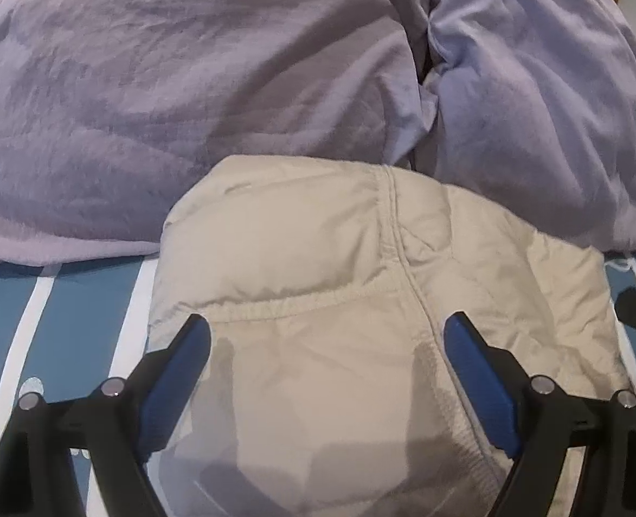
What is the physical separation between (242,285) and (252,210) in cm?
4.1

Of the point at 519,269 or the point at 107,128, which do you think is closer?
the point at 519,269

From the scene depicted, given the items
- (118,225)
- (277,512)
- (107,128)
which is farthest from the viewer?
(118,225)

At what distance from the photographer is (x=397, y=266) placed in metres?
0.155

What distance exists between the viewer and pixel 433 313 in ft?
0.462

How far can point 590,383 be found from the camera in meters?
0.130

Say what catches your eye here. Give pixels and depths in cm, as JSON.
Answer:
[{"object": "heaped lilac duvet", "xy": [167, 95], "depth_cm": 20.4}]

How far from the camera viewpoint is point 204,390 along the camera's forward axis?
129 millimetres

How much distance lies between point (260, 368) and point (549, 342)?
0.148m

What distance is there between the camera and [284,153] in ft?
0.836

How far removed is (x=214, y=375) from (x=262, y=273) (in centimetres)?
5.2

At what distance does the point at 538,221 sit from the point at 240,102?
31.5 cm

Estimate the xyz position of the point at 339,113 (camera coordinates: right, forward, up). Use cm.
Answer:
(1.7, 25.2, 11.7)

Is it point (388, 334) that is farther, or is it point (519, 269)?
point (519, 269)

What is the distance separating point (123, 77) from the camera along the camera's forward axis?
7.51 inches

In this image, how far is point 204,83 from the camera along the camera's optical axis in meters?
0.204

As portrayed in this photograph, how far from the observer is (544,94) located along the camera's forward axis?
0.231 meters

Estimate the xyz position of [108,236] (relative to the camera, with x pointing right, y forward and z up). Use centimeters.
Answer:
(-20.5, 28.0, 1.7)
